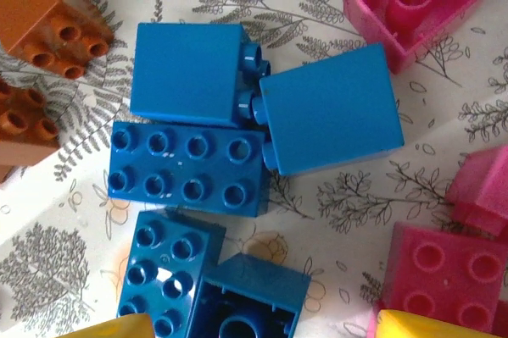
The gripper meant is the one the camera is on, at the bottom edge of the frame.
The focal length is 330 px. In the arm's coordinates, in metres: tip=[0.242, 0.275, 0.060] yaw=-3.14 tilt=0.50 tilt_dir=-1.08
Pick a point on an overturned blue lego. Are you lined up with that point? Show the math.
Overturned blue lego: at (242, 335)
Where the gripper would land: (272, 317)
Gap right in the picture: about -0.011 m
Gap up in the picture: about -0.007 m
Picture right, in the arm's axes = (cos(yaw), sin(yaw)) = (cos(-3.14), sin(-3.14)) = (-1.000, -0.002)
Picture up, in the arm's axes = (-sin(yaw), cos(yaw)) = (0.002, -1.000)
Move = gap right * picture right + gap up * picture up = -0.011 * (-1.000, -0.002) + (-0.007) * (0.002, -1.000) = (0.011, 0.007) m
Target = tip + move = (0.242, 0.275) + (0.011, 0.007) = (0.253, 0.282) m
Distance to move = sqrt(0.011^2 + 0.007^2) = 0.013 m
Lined up (within 0.02 m)? 0.013 < 0.02, so yes
